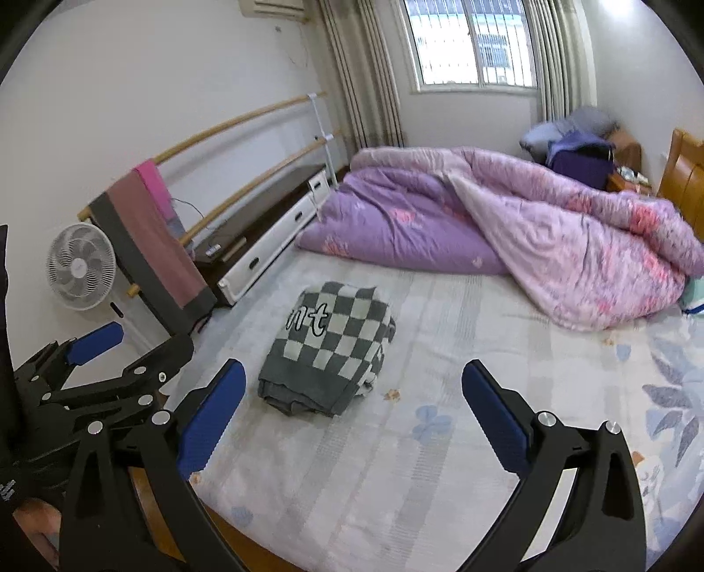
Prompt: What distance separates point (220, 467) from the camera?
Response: 49.0 centimeters

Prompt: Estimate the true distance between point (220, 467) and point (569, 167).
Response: 245.8 centimeters

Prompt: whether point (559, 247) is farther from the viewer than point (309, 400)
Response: yes

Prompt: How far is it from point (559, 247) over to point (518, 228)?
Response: 14.6 centimeters

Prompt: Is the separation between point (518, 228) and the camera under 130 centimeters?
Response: yes

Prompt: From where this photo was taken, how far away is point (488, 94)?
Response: 206.3 centimeters

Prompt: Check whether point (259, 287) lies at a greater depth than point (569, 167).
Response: no

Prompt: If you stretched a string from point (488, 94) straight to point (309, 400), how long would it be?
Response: 311.3 centimeters

